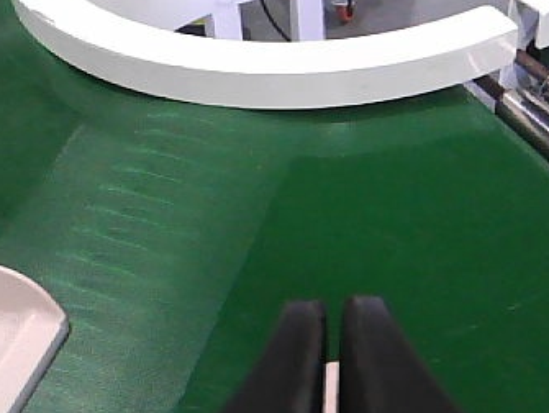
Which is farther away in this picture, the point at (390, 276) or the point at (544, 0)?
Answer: The point at (544, 0)
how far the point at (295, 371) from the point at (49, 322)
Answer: 0.383 m
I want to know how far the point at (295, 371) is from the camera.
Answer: 0.094 m
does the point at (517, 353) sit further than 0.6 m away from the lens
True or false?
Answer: False
